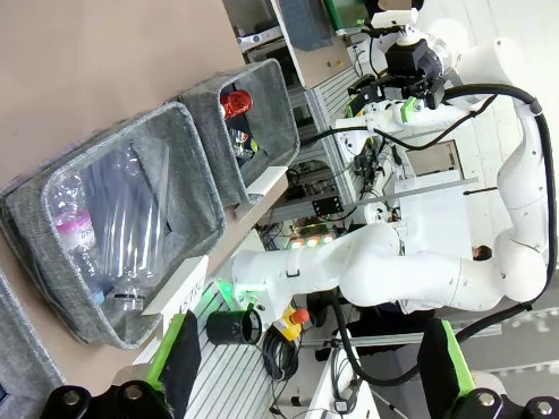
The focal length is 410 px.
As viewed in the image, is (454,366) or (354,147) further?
(354,147)

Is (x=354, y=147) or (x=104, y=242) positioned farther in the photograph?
(x=354, y=147)

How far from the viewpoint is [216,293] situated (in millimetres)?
934

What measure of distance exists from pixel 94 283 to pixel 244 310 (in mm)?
483

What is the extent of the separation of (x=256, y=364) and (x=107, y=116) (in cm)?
74.8

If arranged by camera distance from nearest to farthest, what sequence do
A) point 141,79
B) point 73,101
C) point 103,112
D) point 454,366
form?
point 454,366
point 73,101
point 103,112
point 141,79

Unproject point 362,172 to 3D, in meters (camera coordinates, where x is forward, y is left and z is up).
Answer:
(2.215, -0.452, 0.203)

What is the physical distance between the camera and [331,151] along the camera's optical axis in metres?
1.988

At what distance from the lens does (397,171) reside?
252.9 cm

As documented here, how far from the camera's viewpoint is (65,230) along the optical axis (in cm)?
46.2

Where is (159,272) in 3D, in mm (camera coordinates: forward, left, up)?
(591, 179, -93)

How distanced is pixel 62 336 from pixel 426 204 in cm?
195.8

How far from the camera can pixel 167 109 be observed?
54.1 cm

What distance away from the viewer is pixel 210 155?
27.33 inches

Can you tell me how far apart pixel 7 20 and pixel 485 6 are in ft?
9.849

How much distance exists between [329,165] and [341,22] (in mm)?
712

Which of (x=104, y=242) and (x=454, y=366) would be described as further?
(x=104, y=242)

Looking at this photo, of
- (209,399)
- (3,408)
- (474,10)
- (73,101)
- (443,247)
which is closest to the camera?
(3,408)

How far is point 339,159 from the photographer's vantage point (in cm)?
199.9

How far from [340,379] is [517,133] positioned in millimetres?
2559

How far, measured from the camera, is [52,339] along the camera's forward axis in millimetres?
432

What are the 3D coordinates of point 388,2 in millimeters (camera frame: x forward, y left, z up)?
(2289, -673, 1297)

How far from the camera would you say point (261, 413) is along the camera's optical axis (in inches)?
39.39
